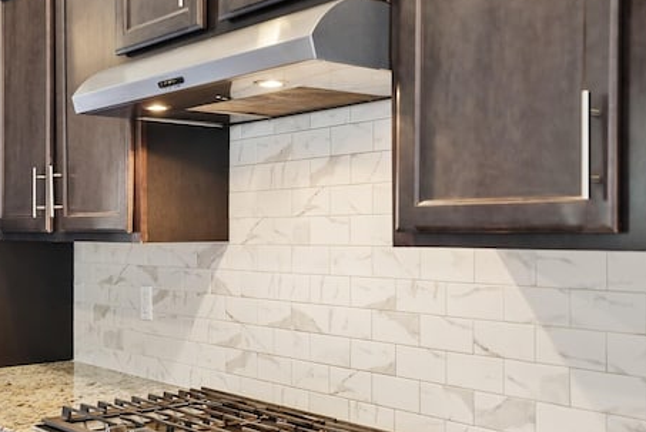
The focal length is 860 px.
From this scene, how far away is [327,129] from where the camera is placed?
7.48ft

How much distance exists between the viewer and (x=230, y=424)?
210 centimetres

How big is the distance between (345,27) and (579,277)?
0.67 meters

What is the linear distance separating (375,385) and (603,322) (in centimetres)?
65

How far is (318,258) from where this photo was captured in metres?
2.31

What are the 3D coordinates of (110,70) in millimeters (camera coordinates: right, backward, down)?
(-567, -2276, -388)

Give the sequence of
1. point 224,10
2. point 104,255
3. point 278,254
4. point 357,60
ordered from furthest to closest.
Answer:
point 104,255
point 278,254
point 224,10
point 357,60

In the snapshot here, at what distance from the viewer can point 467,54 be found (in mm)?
1497

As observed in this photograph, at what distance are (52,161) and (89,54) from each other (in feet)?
1.29

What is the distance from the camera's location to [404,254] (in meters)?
2.07

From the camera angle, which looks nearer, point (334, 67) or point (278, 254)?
point (334, 67)

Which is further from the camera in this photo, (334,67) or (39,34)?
(39,34)

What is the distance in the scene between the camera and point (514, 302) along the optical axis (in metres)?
1.84

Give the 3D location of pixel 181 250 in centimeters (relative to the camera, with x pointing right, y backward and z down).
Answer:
(-46, -279, 11)

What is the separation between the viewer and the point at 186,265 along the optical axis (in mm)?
2771

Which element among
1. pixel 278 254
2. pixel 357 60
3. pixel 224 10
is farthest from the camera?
pixel 278 254

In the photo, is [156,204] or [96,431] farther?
[156,204]

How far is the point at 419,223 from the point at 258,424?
2.64ft

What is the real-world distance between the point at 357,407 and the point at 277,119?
834mm

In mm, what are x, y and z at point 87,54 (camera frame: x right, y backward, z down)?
(-716, -2592, -491)

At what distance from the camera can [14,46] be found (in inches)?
116

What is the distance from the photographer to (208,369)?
2.67 metres

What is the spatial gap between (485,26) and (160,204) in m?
1.26
